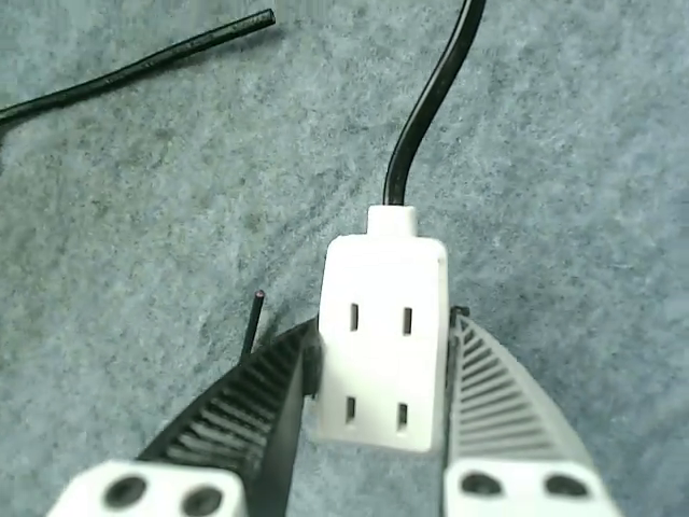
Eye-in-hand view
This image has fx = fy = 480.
* **the white adapter @ (383,317) width (real):** 31 millimetres
* **the white adapter @ (383,317) measured length:** 57 millimetres
* **the white adapter @ (383,317) to the two-slot socket @ (355,306) dist:** 8 millimetres
